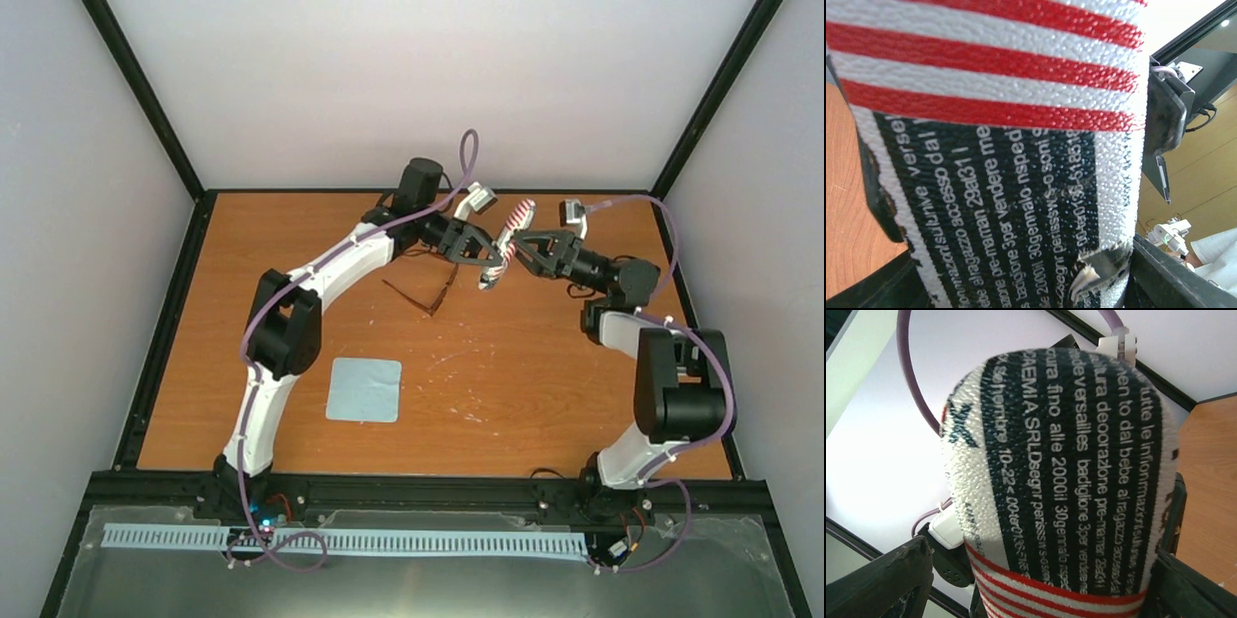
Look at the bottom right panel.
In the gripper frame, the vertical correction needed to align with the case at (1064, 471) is 4.5 cm up.
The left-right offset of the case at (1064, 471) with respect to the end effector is 0.6 cm right.
